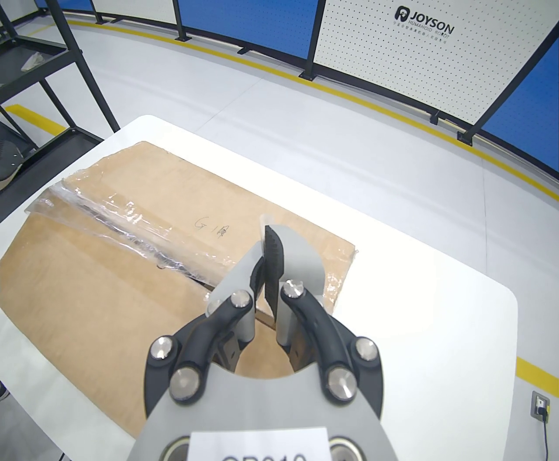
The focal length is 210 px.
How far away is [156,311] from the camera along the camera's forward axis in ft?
0.563

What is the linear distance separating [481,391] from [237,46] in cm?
282.1

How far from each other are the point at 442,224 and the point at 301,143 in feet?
3.287

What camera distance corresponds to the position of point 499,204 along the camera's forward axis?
133.0cm

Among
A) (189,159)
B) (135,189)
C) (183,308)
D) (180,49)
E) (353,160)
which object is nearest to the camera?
(183,308)

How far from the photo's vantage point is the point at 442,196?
1314 millimetres

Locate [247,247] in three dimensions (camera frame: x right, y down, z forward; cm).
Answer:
(-2.8, 2.2, 21.2)

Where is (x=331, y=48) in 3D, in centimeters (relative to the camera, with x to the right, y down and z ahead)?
(48.8, -152.0, 173.7)

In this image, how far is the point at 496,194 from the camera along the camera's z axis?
1.372 m

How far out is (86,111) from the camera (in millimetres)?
1434

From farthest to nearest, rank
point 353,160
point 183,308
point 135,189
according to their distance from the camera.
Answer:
point 353,160, point 135,189, point 183,308

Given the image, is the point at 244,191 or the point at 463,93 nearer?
the point at 244,191

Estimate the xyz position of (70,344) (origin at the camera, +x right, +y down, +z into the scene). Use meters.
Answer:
(-0.163, 0.094, 0.157)

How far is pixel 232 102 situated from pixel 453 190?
1.697 m

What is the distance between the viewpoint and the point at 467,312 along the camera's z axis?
0.360 meters

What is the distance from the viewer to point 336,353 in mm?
65

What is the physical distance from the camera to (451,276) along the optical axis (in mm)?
392

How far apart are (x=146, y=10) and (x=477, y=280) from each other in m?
3.442

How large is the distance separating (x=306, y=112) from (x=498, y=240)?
1.531 m

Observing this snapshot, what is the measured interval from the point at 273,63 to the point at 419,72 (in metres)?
1.289

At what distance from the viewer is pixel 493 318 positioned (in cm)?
35.6

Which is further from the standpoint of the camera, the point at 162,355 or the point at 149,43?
the point at 149,43

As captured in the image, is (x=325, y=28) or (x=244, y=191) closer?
(x=244, y=191)
